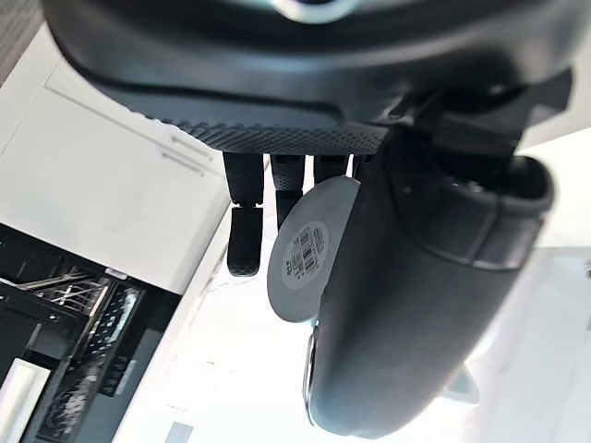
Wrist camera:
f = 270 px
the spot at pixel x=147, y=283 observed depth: 866 millimetres.
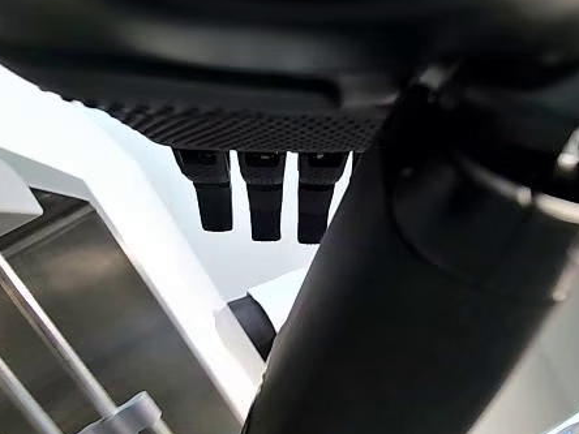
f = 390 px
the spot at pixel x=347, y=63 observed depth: 50 millimetres.
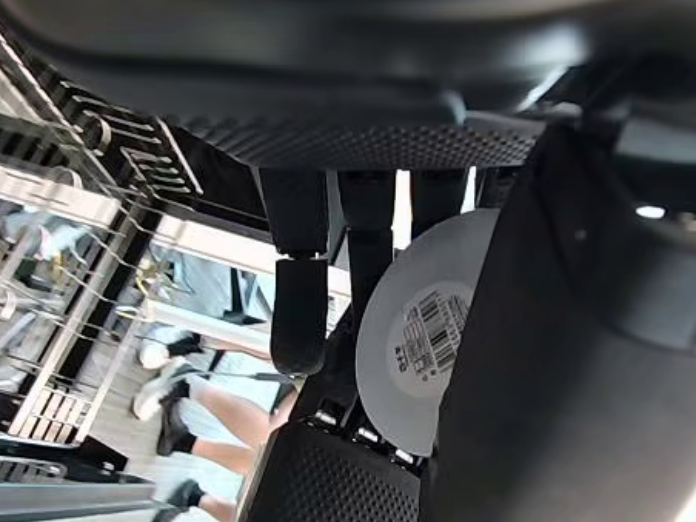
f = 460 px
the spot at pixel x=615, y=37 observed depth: 45 millimetres.
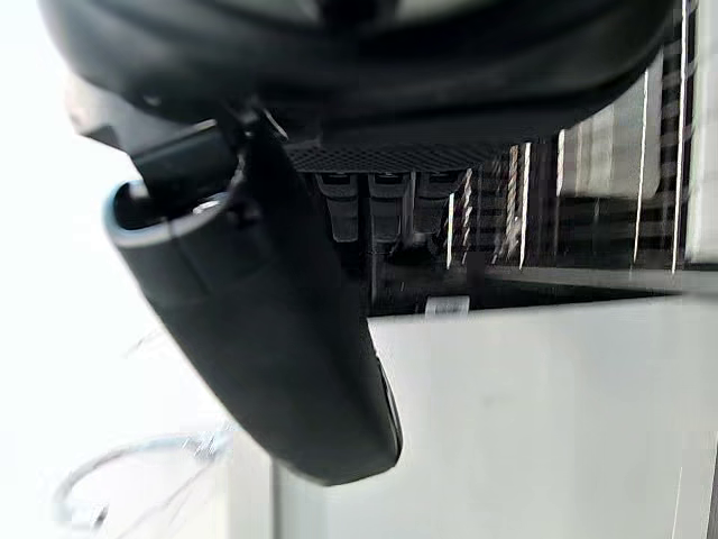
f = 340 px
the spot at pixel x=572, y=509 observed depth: 470 millimetres.
